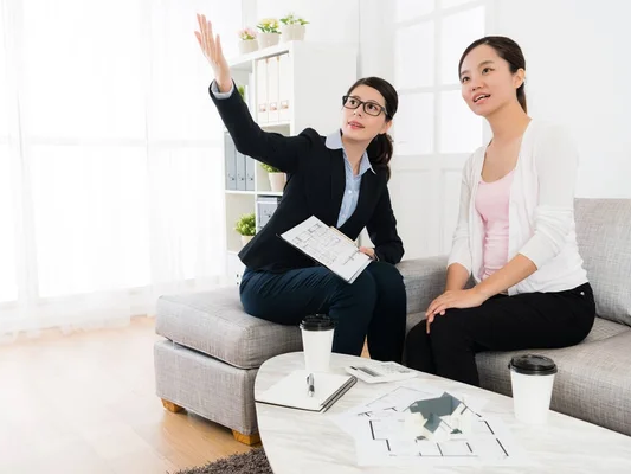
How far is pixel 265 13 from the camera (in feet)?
13.5

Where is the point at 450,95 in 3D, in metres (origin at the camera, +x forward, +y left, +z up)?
(3.29, -0.66, 0.69)

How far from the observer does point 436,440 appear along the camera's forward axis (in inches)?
44.2

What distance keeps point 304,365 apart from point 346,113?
2.79 feet

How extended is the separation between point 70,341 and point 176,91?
5.03ft

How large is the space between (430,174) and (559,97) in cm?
83

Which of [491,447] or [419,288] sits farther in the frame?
[419,288]

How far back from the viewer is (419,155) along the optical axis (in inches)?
135

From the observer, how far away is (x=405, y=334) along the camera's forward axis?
2053 mm

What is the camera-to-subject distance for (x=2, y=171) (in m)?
3.38

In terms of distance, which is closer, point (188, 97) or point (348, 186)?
point (348, 186)

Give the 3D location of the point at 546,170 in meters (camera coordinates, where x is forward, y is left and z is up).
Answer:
(1.82, -0.62, 0.18)

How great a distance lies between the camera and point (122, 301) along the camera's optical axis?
3.75 metres

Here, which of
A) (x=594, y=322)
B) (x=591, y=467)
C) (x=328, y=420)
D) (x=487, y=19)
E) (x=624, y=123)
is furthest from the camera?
(x=487, y=19)

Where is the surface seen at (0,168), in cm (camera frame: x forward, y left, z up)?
(337, 159, 34)

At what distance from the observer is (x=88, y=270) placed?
12.0 feet

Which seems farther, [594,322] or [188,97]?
[188,97]

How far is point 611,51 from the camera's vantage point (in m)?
2.51

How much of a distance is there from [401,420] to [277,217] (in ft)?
3.32

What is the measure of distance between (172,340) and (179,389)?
165mm

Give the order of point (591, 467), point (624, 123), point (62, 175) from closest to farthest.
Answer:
point (591, 467) → point (624, 123) → point (62, 175)

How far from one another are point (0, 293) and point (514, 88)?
2.73 meters

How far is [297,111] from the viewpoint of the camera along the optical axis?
10.8 ft
